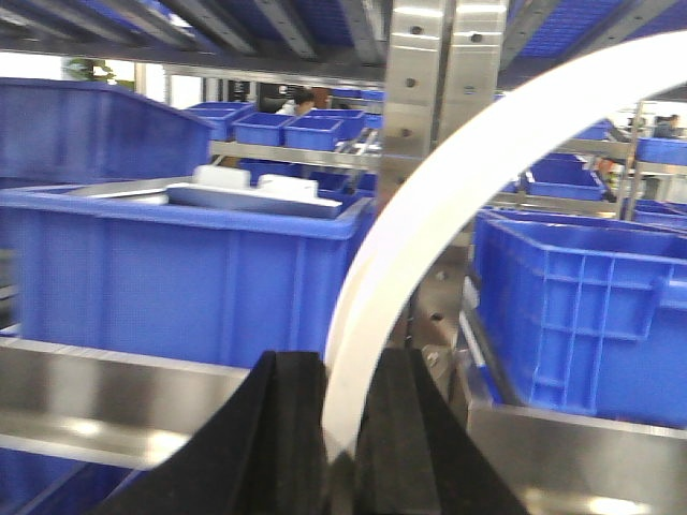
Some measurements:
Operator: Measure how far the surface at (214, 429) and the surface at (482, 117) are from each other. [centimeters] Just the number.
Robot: 7.4
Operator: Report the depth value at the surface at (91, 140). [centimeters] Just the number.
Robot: 88.5
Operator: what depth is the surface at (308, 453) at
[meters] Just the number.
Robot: 0.084
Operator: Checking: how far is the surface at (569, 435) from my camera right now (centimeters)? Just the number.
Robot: 48.4
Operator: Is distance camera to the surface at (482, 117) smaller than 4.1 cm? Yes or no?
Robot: No.
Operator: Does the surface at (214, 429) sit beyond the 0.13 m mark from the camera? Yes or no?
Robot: No.
